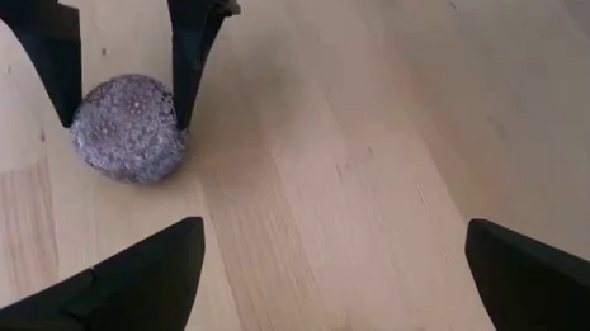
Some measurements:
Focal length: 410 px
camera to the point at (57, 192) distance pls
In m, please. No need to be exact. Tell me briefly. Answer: 0.26 m from the camera.
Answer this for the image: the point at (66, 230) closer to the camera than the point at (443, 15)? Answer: Yes.
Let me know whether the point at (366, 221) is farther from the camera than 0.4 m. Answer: No.
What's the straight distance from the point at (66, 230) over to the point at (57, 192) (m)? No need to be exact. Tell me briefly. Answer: Estimated: 0.03 m.
